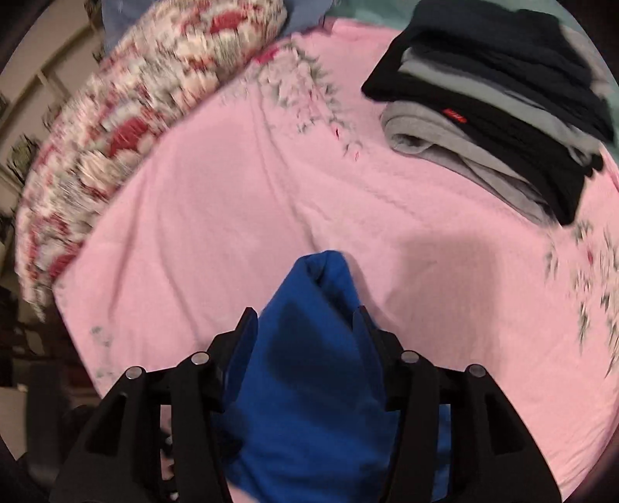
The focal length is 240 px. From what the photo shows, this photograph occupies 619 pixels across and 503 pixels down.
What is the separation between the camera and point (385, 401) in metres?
0.063

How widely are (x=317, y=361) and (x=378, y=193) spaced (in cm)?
16.3

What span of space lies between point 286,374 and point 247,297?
8.8 centimetres

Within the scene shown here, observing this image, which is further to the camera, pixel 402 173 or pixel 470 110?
pixel 402 173

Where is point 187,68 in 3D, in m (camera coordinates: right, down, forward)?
(-0.202, -0.313, 0.274)

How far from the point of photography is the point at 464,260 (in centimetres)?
18.4

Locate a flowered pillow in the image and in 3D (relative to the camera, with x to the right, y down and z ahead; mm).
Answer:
(128, 128), at (-289, -200, 263)

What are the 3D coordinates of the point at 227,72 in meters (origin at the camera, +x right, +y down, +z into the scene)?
(-0.149, -0.336, 0.332)

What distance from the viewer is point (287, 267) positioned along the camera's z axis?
0.710 ft

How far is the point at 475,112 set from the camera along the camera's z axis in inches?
5.45

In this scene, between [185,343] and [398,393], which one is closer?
[398,393]

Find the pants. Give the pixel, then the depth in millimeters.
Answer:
[309, 367], 149 millimeters

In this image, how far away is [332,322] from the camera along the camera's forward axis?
0.509 ft

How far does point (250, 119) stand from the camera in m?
0.294

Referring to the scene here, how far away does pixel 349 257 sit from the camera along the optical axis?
0.208 metres

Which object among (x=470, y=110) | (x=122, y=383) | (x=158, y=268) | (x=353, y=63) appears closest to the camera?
(x=122, y=383)

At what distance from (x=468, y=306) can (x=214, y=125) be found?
1.317 feet

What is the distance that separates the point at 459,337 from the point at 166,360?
28.3cm

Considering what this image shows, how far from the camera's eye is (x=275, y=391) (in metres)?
0.147
